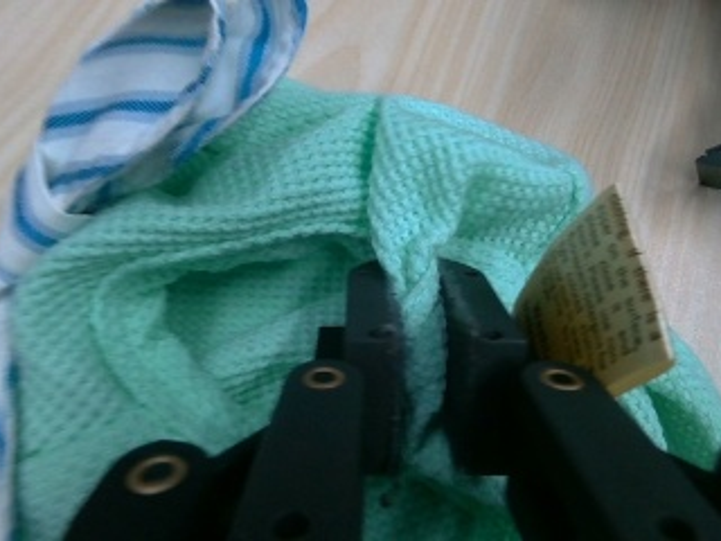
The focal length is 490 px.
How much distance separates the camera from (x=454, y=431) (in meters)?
0.08

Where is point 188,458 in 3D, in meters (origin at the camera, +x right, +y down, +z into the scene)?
(-0.021, 0.022, 0.059)

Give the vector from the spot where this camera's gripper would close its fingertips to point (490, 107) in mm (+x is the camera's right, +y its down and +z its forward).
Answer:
(29, -59, 40)

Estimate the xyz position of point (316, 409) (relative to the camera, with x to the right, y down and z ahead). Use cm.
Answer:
(-0.6, 1.8, 6.3)

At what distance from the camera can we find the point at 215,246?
0.300ft

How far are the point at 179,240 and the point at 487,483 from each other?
69mm

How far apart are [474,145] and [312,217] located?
36mm

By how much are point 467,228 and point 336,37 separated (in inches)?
3.57

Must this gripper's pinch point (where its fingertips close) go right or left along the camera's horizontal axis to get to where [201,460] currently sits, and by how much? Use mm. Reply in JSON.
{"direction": "left", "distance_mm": 31}

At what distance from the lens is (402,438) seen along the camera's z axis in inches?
3.20

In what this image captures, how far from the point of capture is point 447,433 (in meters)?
0.08

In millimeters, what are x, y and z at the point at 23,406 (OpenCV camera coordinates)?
(-52, 21, 77)

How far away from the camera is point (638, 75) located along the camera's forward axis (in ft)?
0.54

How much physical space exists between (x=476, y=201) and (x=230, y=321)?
5.6 centimetres

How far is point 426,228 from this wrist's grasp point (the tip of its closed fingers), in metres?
0.02

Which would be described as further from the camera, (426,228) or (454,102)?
(454,102)

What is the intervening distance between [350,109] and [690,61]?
0.463 feet

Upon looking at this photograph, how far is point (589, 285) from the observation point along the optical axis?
0.252 ft

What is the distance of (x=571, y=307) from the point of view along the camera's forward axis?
0.08m

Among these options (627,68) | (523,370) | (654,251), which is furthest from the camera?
(627,68)

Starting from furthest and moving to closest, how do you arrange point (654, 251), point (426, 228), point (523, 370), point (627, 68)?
point (627, 68), point (654, 251), point (426, 228), point (523, 370)

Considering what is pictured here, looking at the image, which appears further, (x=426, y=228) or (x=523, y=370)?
(x=426, y=228)

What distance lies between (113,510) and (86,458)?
0.03 meters

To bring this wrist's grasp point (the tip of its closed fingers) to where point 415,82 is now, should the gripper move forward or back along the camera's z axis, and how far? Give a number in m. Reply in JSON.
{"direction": "forward", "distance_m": 0.041}

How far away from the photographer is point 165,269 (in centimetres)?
9.0

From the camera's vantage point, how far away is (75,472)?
7.5cm

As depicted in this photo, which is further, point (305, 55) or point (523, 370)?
point (305, 55)
